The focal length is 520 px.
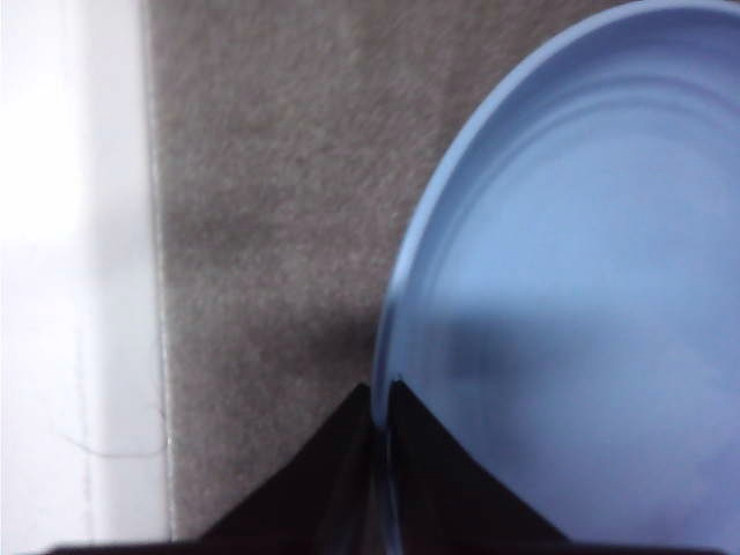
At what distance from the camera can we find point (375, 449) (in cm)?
11.0

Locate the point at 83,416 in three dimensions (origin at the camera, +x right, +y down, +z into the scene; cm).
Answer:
(-7.2, 3.4, 12.8)

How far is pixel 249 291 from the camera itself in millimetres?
139

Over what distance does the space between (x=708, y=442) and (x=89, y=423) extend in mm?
160

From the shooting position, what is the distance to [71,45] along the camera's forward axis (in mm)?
129

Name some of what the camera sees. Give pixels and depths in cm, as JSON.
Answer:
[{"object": "blue plate", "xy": [577, 288], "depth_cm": 12.8}]

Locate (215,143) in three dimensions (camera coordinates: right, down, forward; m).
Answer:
(-0.043, -0.035, 0.137)

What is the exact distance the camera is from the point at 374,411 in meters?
0.111

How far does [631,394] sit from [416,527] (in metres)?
0.077

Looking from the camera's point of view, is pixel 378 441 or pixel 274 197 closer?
pixel 378 441

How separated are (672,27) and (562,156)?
0.119ft

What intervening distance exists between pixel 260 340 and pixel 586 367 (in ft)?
0.277

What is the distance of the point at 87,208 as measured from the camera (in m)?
0.129

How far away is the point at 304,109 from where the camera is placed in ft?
0.469

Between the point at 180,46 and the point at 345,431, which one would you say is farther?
the point at 180,46

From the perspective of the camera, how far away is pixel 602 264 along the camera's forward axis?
0.424ft

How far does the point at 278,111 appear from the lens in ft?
0.463
